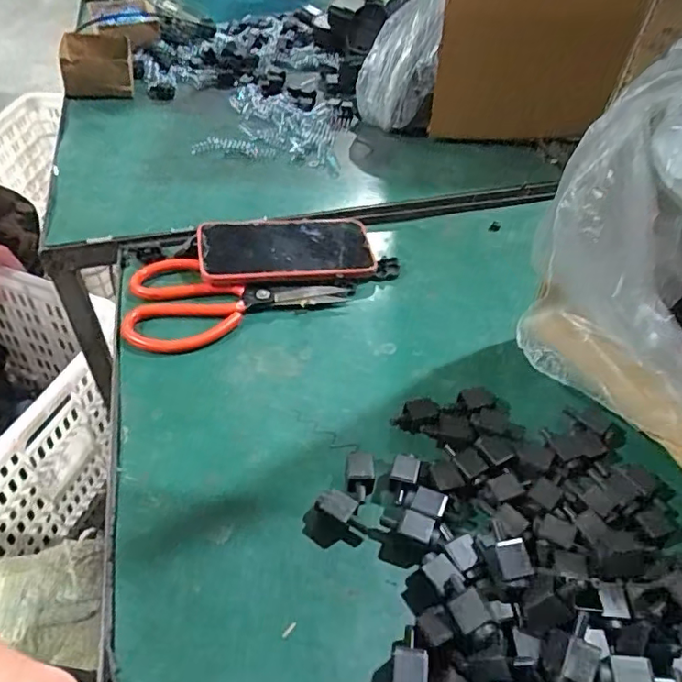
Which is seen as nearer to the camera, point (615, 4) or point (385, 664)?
point (385, 664)

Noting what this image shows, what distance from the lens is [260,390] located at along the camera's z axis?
17.13 inches

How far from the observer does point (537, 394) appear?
430 millimetres

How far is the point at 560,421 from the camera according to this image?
0.411m

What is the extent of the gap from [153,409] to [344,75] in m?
0.616

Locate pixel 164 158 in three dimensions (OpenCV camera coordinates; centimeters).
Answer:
(-21.8, -22.6, 70.2)

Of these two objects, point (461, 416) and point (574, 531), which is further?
point (461, 416)

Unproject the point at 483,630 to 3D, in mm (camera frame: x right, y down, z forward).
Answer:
(73, 148, 290)

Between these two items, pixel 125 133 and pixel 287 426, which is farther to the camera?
pixel 125 133

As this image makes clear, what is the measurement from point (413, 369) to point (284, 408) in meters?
0.109

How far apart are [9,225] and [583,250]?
37.98 inches

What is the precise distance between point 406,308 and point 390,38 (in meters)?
0.358

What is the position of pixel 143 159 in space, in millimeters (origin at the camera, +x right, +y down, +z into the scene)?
(-241, -222, 692)

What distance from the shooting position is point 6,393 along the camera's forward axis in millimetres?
1129

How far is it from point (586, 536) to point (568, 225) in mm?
192

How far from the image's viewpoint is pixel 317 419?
1.381 feet

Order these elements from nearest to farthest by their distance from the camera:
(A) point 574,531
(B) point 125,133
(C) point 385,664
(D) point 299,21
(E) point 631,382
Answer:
1. (C) point 385,664
2. (A) point 574,531
3. (E) point 631,382
4. (B) point 125,133
5. (D) point 299,21

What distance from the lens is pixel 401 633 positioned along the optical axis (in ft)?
1.035

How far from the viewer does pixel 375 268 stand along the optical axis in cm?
52.9

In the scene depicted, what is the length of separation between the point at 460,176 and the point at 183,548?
0.503m

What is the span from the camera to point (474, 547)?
0.331 m

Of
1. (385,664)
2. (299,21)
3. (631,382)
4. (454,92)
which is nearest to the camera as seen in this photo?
(385,664)

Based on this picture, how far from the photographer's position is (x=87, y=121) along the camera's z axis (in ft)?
2.495
